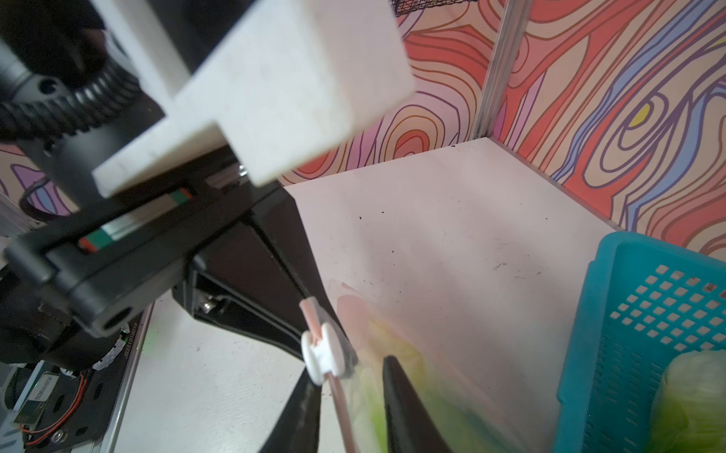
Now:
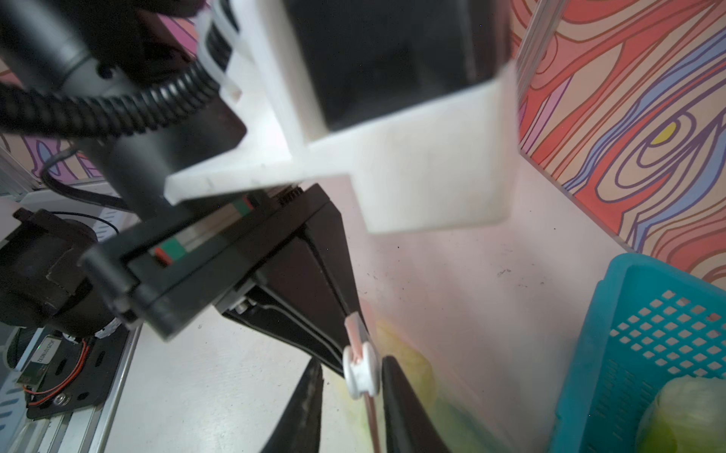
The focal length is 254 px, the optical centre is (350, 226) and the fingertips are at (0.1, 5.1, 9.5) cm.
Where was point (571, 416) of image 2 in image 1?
[574, 399]
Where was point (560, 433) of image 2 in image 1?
[564, 418]
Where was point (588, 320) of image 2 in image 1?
[582, 302]
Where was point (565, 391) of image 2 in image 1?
[565, 374]
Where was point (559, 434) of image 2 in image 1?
[562, 420]
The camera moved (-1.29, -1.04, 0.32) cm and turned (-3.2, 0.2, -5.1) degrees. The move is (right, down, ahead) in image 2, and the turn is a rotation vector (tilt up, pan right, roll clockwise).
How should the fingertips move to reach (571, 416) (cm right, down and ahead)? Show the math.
In image 1: (574, 399)
Lens distortion: small
Without the rotation = (574, 399) rotated by (3.2, -0.2, 5.1) degrees = (549, 397)
Parallax in x = 549 − 571 = -22 px
Pixels from centre = 549 − 350 = 199 px
Depth = (focal length × move right − pixels from centre × move ahead) / parallax = (254 × (-1.29) − 199 × 0.32) / (-22) = (-327.66 − 63.68) / (-22) = -391.34 / (-22) = 17.8 cm
Right of the camera ≈ 15.6 cm
Down from the camera ≈ 12.5 cm
Offset = (right, down, depth) − fingertips = (15.6, 12.5, 17.8) − (0.1, 5.1, 9.5) = (15.5, 7.4, 8.3) cm
Between the fingers? no
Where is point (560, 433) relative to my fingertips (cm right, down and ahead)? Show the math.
In image 1: (564, 418)
Lens distortion: small
Without the rotation = (564, 418) rotated by (3.2, -0.2, 5.1) degrees = (537, 413)
Parallax in x = 537 − 560 = -23 px
Pixels from centre = 537 − 350 = 187 px
Depth = (focal length × move right − pixels from centre × move ahead) / parallax = (254 × (-1.29) − 187 × 0.32) / (-23) = (-327.66 − 59.84) / (-23) = -387.5 / (-23) = 16.8 cm
Right of the camera ≈ 13.9 cm
Down from the camera ≈ 12.8 cm
Offset = (right, down, depth) − fingertips = (13.9, 12.8, 16.8) − (0.1, 5.1, 9.5) = (13.8, 7.7, 7.3) cm
Between the fingers? no
